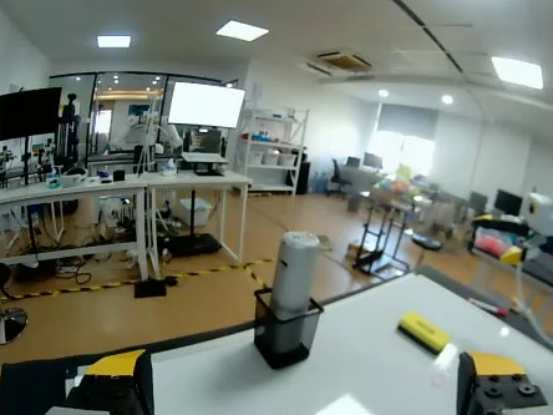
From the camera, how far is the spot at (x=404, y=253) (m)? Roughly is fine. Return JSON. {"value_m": 3.04}
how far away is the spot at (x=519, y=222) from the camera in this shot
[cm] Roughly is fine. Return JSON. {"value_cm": 38}
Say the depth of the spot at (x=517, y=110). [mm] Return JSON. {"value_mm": 2598}
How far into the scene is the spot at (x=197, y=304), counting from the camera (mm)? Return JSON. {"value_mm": 1633}
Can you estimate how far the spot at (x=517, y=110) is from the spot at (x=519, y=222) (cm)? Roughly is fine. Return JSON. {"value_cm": 418}
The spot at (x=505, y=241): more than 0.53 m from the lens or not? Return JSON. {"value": true}
